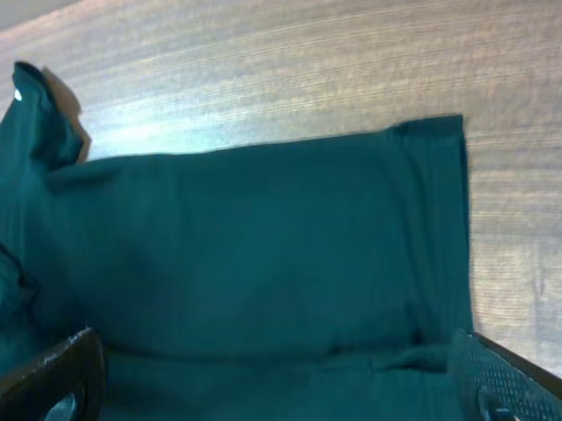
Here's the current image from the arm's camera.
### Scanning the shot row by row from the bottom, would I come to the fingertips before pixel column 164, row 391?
no

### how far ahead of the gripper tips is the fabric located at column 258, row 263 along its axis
~17 cm

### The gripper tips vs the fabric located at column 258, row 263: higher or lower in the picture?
lower

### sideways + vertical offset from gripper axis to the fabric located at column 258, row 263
2 cm to the left and 8 cm down

